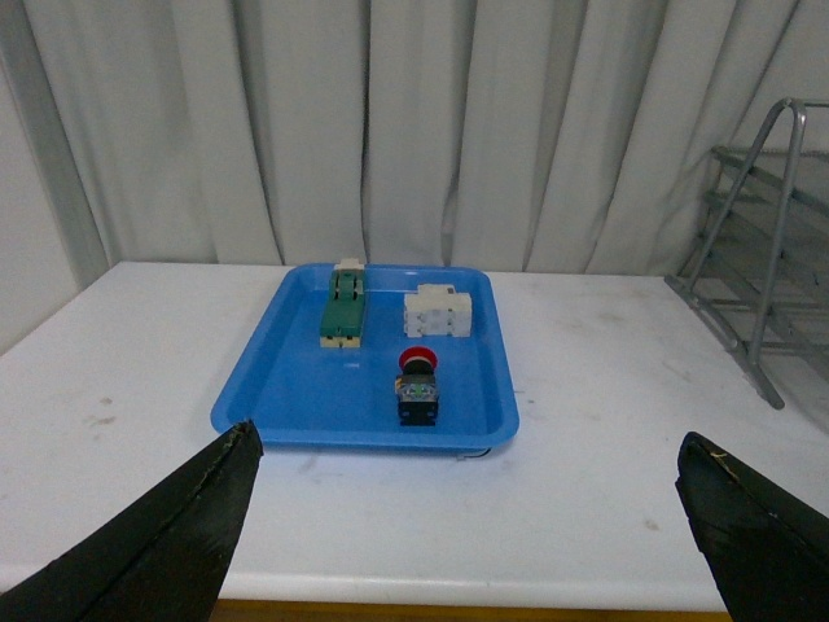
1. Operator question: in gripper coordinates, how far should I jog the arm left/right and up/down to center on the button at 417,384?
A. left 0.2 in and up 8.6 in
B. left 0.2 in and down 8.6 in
B. left 0.2 in and down 8.6 in
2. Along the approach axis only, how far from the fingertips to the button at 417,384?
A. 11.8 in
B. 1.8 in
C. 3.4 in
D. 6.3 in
A. 11.8 in
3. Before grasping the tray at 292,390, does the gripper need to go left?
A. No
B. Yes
B. Yes
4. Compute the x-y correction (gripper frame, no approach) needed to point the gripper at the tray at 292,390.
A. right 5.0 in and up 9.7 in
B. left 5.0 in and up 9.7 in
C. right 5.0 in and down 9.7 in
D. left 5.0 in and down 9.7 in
D. left 5.0 in and down 9.7 in
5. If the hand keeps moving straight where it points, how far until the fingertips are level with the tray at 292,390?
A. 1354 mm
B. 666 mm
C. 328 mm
C. 328 mm
